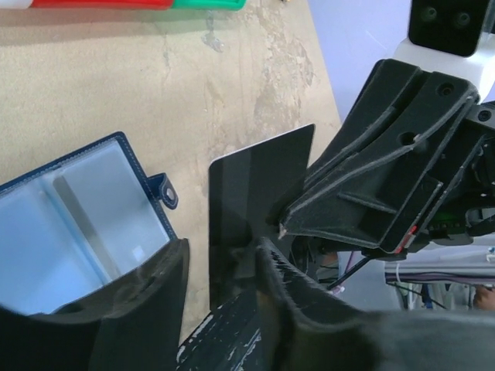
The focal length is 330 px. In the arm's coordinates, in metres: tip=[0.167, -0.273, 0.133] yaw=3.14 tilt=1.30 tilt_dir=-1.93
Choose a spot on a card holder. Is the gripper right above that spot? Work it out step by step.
Card holder: at (43, 239)
Spot straight below the gripper: (91, 258)
Gap right in the picture ≈ -0.034 m
Gap up in the picture ≈ 0.008 m
Picture right, in the arm's axes = (cos(yaw), sin(yaw)) = (cos(3.14), sin(3.14)) = (-1.000, 0.002)
Picture up, in the arm's axes = (-sin(yaw), cos(yaw)) = (-0.002, -1.000)
Move = gap right × picture right + gap up × picture up = -0.034 × (-1.000, 0.002) + 0.008 × (-0.002, -1.000) = (0.034, -0.008) m
Target = tip + move = (0.167, -0.273) + (0.034, -0.008) = (0.201, -0.281) m
Length of the move = √(0.034² + (-0.008)²) = 0.035 m
Lined up (within 0.02 m)? 0.035 ≥ 0.02, so no
